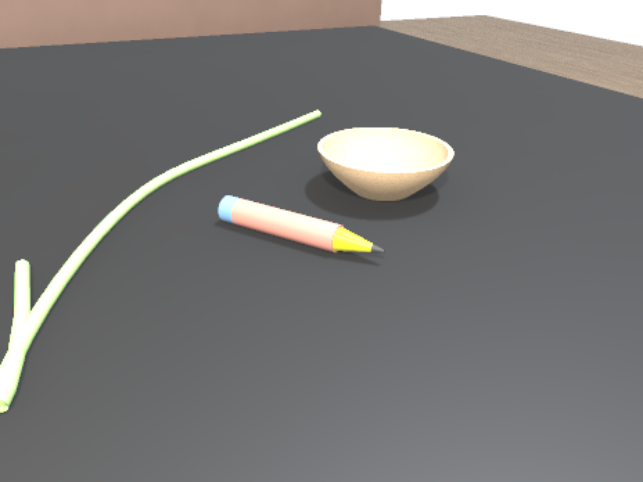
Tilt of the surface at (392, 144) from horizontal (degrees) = 54 degrees
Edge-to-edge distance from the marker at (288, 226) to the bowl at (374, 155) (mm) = 42 mm
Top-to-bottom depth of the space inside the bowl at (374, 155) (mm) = 24 mm
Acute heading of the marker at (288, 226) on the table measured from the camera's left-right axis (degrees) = 29 degrees
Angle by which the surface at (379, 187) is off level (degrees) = 49 degrees
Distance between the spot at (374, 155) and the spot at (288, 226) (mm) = 116 mm
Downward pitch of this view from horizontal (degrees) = 28 degrees
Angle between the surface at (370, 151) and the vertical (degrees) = 41 degrees
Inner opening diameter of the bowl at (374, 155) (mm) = 77 mm
